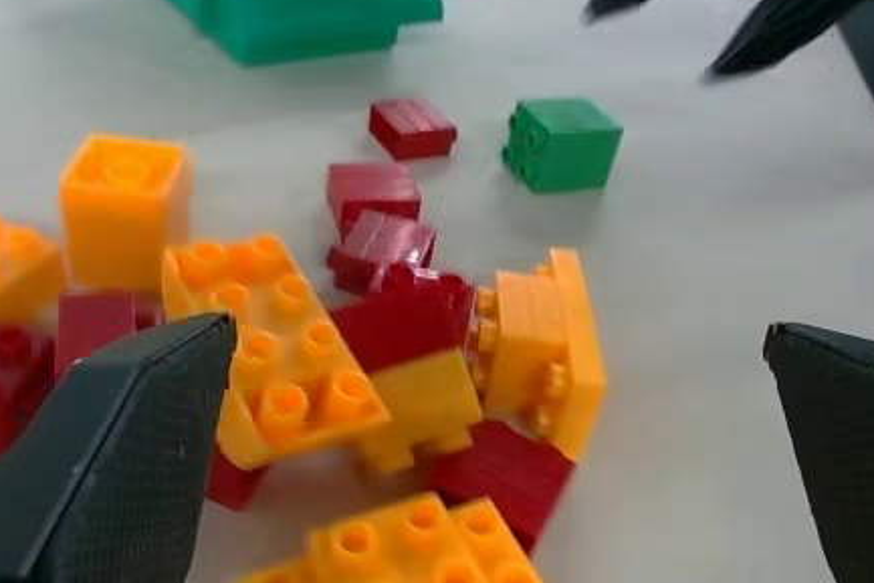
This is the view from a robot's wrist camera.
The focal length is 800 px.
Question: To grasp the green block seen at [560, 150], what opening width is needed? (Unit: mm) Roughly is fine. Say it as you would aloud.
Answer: forty-seven millimetres

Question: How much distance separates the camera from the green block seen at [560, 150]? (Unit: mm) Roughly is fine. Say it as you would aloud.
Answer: three hundred twenty-four millimetres

